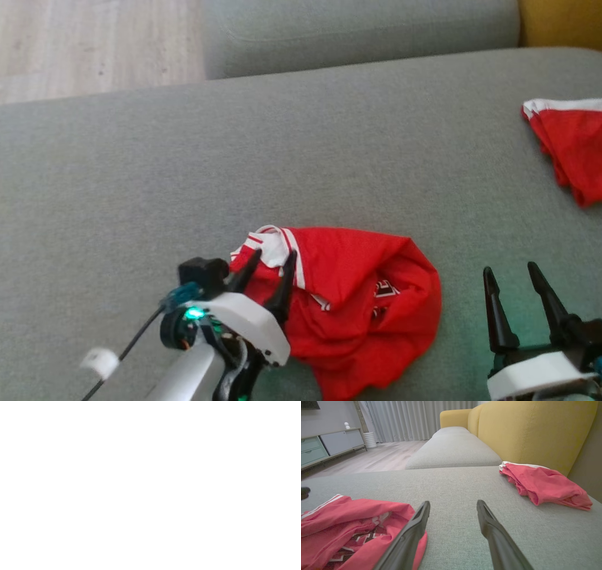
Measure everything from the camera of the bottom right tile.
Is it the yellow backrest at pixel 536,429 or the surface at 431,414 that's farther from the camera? The surface at 431,414 is deeper.
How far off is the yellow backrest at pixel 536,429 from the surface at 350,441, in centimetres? The distance is about 301.5 centimetres.
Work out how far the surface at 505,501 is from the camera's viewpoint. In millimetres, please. Maybe 242 millimetres.
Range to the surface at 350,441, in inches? The surface at 350,441 sits about 86.5 inches away.
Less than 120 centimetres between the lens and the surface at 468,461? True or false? true
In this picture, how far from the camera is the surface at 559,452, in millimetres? Approximately 512 millimetres.
